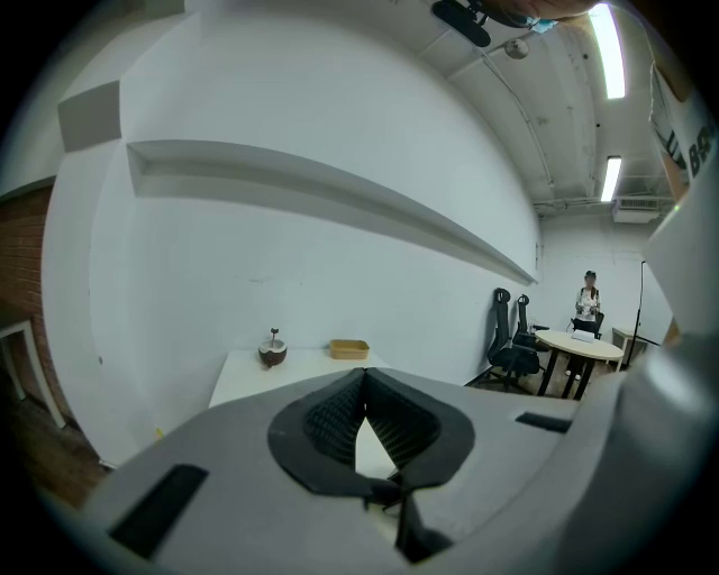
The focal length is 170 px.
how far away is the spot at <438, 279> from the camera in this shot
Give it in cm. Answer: 110.9 centimetres
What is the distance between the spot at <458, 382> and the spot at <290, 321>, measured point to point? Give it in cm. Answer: 174.7 centimetres
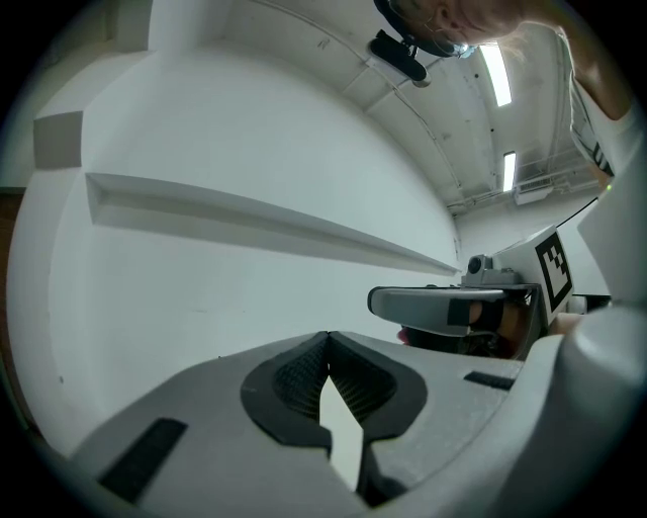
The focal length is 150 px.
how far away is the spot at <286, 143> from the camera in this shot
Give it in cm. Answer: 70.1 centimetres
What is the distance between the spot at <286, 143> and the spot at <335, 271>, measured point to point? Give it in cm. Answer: 78.8 centimetres
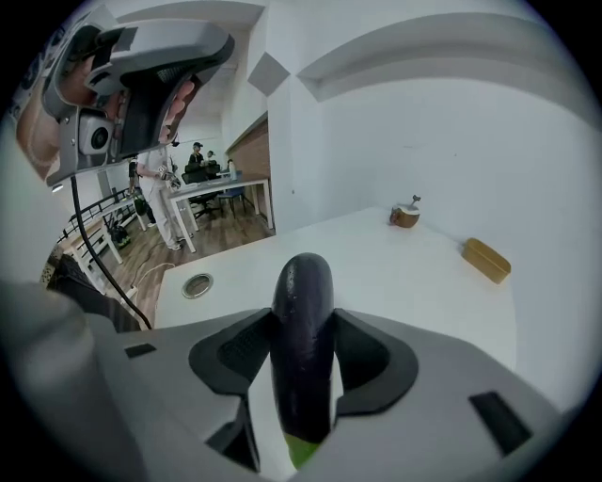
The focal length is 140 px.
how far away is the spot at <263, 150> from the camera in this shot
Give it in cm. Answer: 176.7 centimetres
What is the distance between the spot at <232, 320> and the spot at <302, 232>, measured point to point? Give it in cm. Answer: 36.0 centimetres
